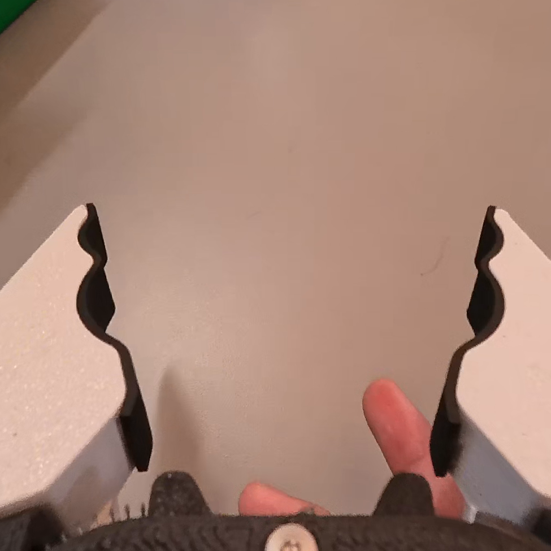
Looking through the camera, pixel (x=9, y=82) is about 0.29 m away.
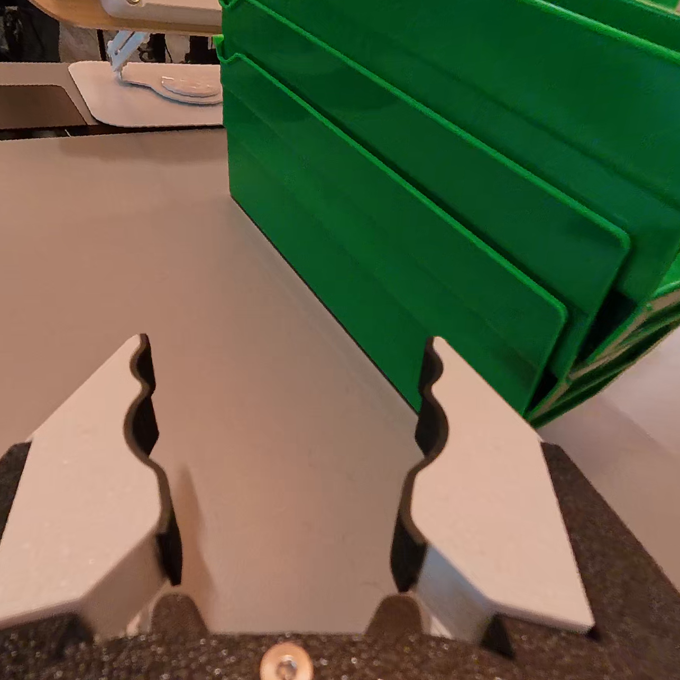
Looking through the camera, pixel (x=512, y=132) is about 0.16 m away.
